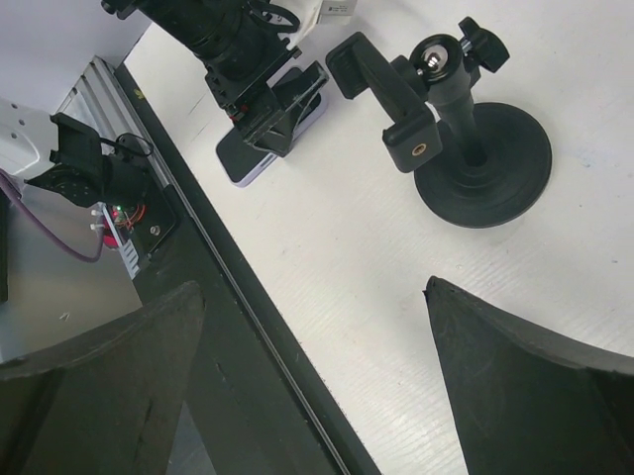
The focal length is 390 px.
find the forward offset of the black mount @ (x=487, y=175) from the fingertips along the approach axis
6.6 in forward.

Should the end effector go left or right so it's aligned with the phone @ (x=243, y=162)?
Should be left.

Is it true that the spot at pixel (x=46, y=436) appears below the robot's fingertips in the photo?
Yes.

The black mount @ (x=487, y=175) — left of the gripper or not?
no

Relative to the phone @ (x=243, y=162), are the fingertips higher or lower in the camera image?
In the camera image, the fingertips appear lower than the phone @ (x=243, y=162).

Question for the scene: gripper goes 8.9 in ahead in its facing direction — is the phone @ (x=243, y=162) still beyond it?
yes

